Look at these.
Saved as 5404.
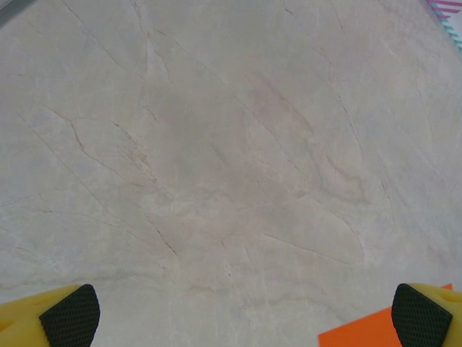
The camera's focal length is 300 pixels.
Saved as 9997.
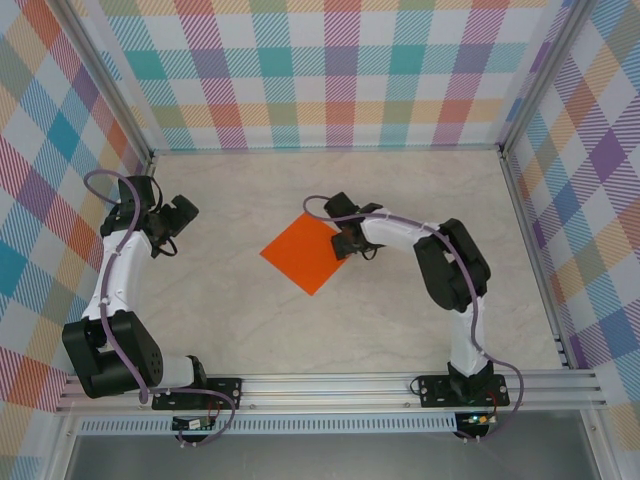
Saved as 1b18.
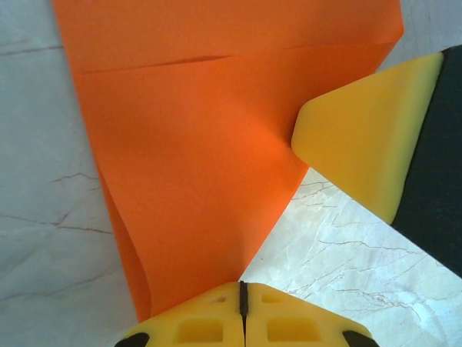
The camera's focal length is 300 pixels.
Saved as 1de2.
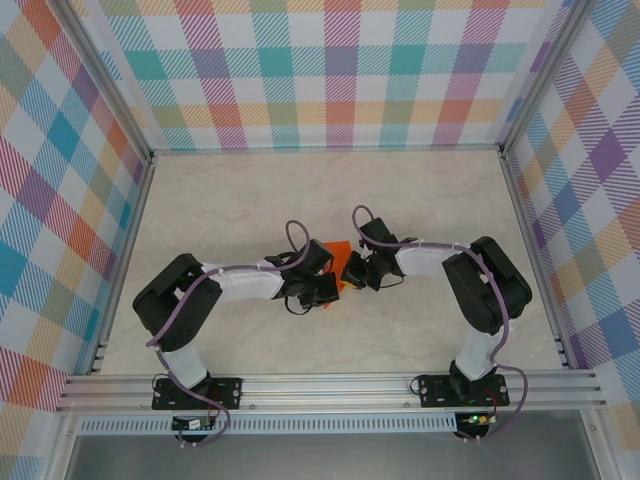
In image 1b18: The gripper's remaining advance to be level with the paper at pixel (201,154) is 0.5 centimeters.
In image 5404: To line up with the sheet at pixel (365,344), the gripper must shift right.
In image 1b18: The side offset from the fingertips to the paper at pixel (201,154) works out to 1.1 centimeters left.
